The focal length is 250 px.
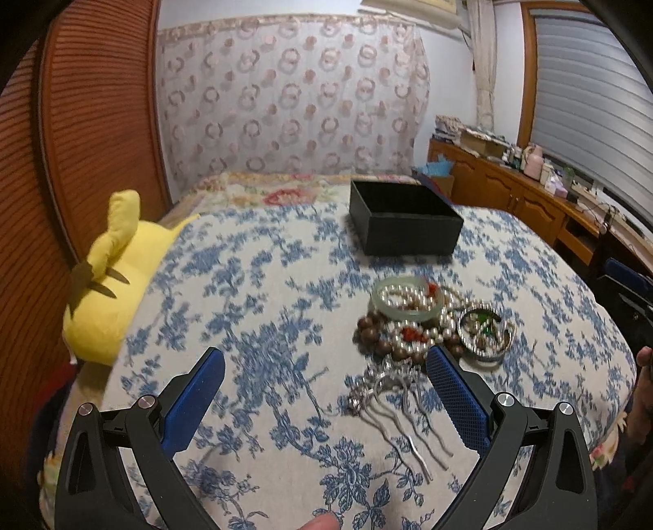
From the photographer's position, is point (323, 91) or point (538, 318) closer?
point (538, 318)

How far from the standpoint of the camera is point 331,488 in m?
0.116

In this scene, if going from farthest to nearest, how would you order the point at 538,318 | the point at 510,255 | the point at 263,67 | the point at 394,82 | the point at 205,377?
the point at 394,82
the point at 263,67
the point at 510,255
the point at 538,318
the point at 205,377

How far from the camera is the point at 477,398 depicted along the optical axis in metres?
0.066

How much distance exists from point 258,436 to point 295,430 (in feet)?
0.084

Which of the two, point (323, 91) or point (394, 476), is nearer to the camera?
point (394, 476)

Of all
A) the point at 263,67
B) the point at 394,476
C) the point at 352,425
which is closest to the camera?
the point at 394,476

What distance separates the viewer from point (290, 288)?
0.853 feet

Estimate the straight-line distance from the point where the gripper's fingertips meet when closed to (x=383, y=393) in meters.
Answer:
0.079

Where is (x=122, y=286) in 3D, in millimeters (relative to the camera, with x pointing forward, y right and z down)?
(389, -417, 19)

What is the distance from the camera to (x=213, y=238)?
33.5 cm

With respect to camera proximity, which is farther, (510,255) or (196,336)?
(510,255)

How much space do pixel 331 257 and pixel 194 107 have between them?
6.938 feet

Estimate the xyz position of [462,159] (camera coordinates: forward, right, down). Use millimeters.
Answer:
(1629, 1085, -946)

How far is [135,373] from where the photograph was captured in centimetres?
16.5

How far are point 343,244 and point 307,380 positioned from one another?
19.1 cm

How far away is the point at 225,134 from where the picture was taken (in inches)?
67.63

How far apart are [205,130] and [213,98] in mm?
292

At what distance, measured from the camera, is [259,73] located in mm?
1447

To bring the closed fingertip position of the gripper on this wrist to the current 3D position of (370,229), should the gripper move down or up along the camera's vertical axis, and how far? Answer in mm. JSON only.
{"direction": "up", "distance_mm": 89}

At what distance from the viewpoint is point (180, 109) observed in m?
1.466

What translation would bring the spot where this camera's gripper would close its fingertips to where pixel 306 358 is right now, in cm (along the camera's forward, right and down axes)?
(6.5, -1.6, 3.1)

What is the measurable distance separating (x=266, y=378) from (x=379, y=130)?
2.253 metres

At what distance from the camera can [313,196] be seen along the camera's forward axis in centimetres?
118.7

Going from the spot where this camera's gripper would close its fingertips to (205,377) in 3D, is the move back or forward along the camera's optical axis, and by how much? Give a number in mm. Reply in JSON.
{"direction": "back", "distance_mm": 44}

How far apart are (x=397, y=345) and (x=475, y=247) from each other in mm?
240

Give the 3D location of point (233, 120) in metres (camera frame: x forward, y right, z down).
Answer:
(1.656, -0.755, -1.288)
